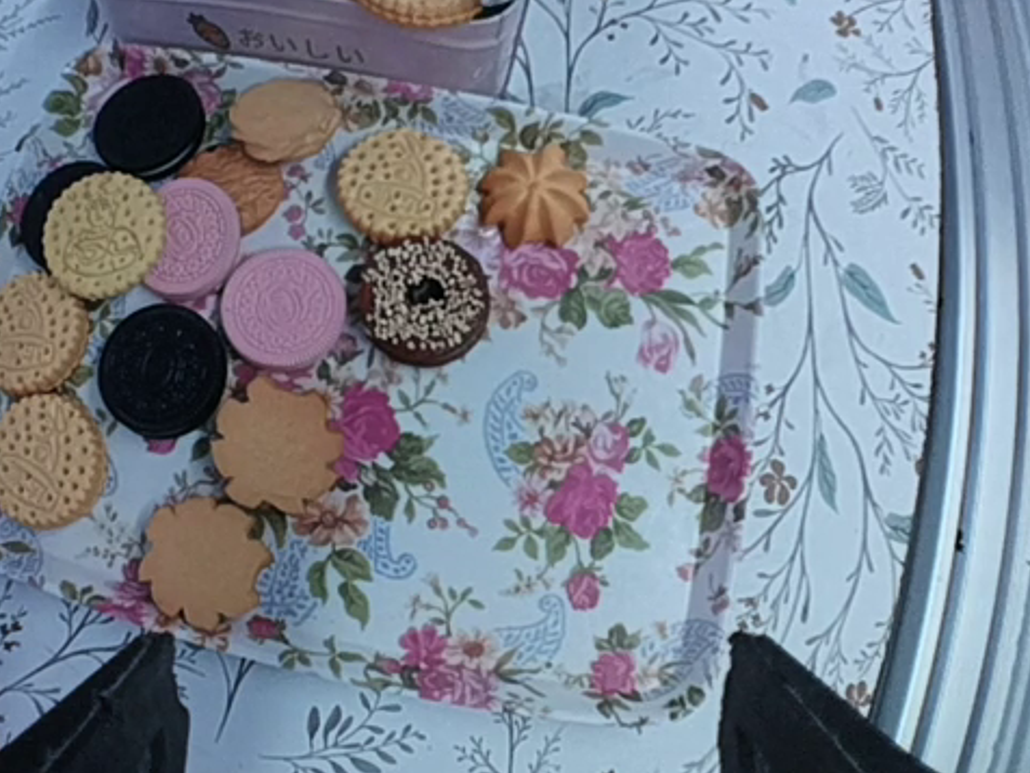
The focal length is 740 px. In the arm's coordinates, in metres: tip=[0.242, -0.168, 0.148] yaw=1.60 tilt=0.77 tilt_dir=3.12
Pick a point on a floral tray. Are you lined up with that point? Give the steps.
Floral tray: at (526, 533)
Spot straight below the gripper: (428, 606)
Offset right in the picture ≈ 0.033 m
Offset up in the picture ≈ 0.024 m
Picture right, in the arm's axes = (cos(yaw), sin(yaw)) = (cos(1.60), sin(1.60)) = (-0.029, 1.000)
Picture up, in the arm's axes = (-sin(yaw), cos(yaw)) = (-1.000, -0.029)
Move = offset right · picture right + offset up · picture up = 0.033 · (-0.029, 1.000) + 0.024 · (-1.000, -0.029) = (-0.025, 0.032) m
Goal = tip + move = (0.242, -0.168) + (-0.025, 0.032) = (0.217, -0.136) m
Length of the move = √((-0.025)² + 0.032²) = 0.041 m
Lined up (within 0.02 m)? 0.041 ≥ 0.02, so no
